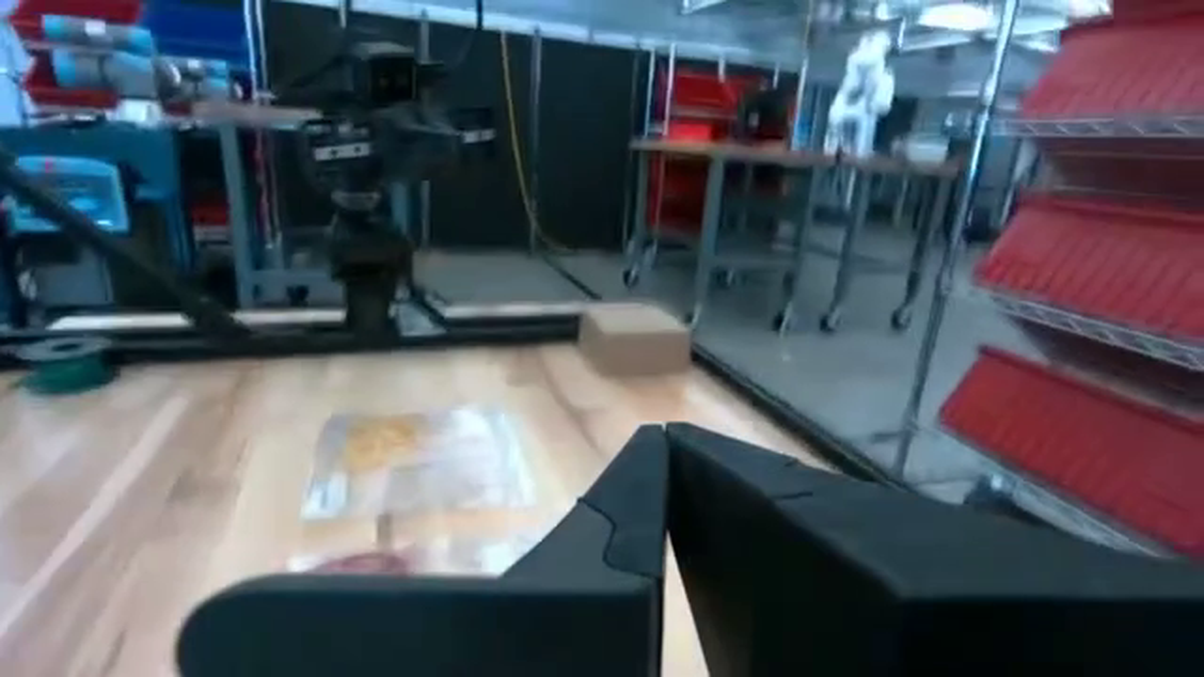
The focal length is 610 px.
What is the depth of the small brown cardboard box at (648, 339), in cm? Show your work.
Real span ≈ 13.0 cm
Edge pixels: (580, 339), (689, 339)
Span in the image = 689 − 580 = 109 px
Distance from the camera = focal length × real span ÷ span in the image = 610 × 13.0 ÷ 109 = 72.8 cm
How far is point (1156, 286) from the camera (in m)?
1.009
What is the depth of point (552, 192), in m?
4.156
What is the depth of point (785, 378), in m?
2.731
